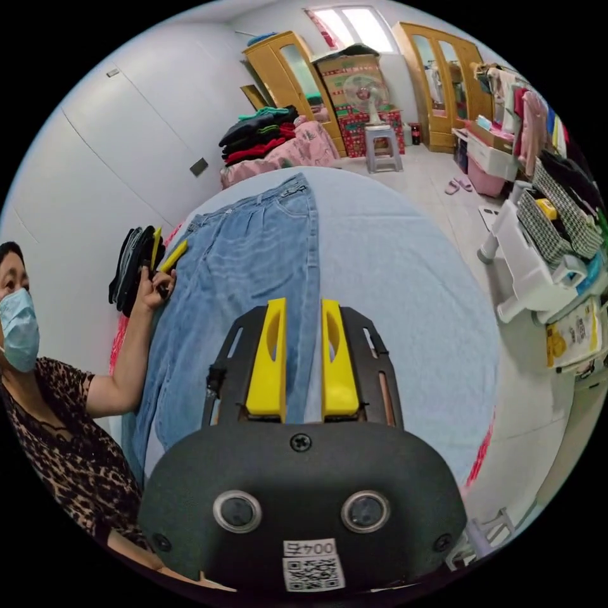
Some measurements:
Which one is less deep in the scene, the surface at (438, 433) or the surface at (182, 292)?

The surface at (438, 433), by the look of it.

Does the gap between the lens and the surface at (168, 248) exceed 10 in? True or false?

true

Determine the distance from the surface at (174, 244) to the surface at (168, 248).

The distance is about 3.2 in.

The surface at (400, 214) and the surface at (268, 168): distance?

I get 44.1 in.

